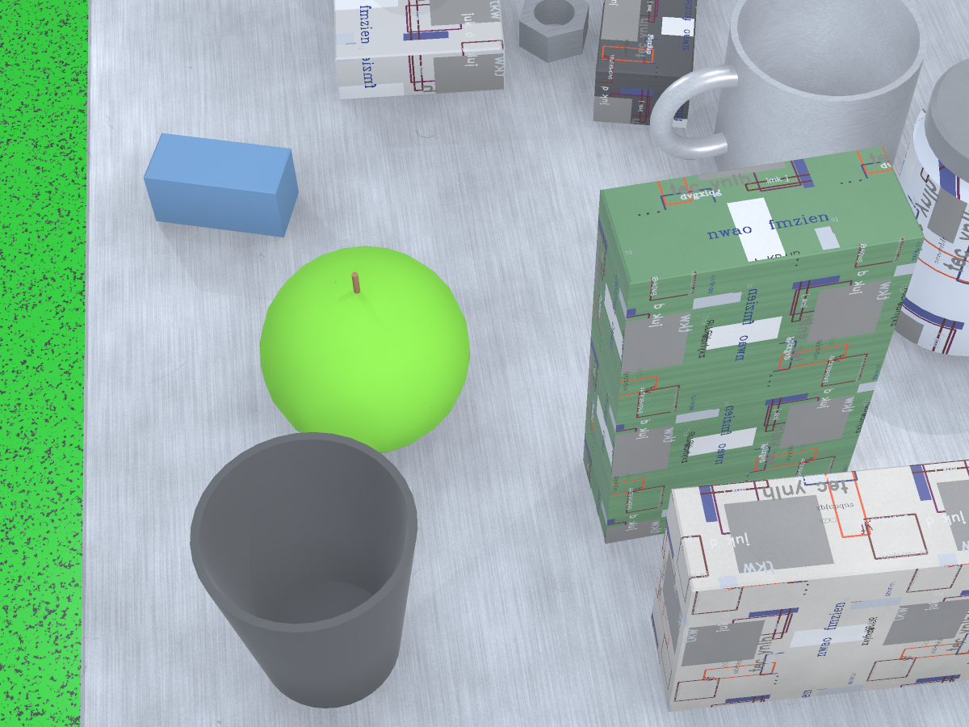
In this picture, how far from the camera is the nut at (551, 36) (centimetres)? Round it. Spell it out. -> Seventy-five centimetres
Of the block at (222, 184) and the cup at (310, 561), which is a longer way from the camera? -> The block
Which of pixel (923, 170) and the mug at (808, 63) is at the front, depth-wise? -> Pixel (923, 170)
